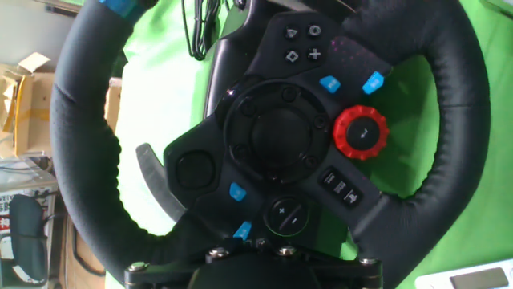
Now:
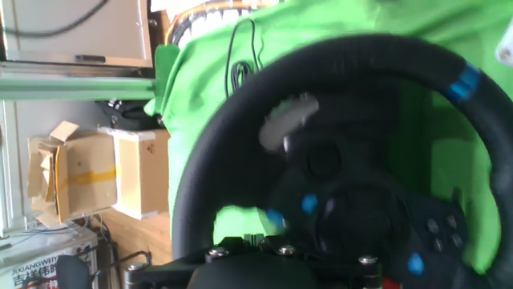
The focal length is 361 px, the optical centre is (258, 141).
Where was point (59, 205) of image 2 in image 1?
[17, 137]
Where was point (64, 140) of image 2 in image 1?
[32, 71]
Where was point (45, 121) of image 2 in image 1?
[17, 49]
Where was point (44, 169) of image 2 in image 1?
[6, 98]
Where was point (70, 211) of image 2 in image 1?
[28, 146]
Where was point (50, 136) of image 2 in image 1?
[19, 65]
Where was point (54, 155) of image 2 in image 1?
[18, 84]
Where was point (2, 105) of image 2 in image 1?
out of view
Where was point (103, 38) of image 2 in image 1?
out of view
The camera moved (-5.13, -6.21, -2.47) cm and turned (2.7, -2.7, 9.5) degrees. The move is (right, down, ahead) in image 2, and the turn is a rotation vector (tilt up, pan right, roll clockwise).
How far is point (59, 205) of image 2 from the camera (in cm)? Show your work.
Match in image 1: (17, 137)
Lens distortion: small
Without the rotation = (17, 137) rotated by (-2.7, 2.7, -9.5) degrees = (44, 191)
Disparity in x = 44 - 59 = -15 px
Pixels from centre = 44 - 258 = -214 px
Depth = (focal length * move right - pixels from centre * move ahead) / disparity = (361 * (-5.13) - (-214) * (-2.47)) / (-15) = (-1851.93 - 528.58) / (-15) = -2380.51 / (-15) = 158.7 cm
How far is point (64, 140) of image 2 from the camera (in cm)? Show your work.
Match in image 1: (32, 71)
Lens distortion: small
Without the rotation = (32, 71) rotated by (-2.7, 2.7, -9.5) degrees = (49, 126)
Disparity in x = 49 - 64 = -15 px
Pixels from centre = 49 - 258 = -209 px
Depth = (focal length * move right - pixels from centre * move ahead) / disparity = (361 * (-5.13) - (-209) * (-2.47)) / (-15) = (-1851.93 - 516.23) / (-15) = -2368.16 / (-15) = 157.9 cm
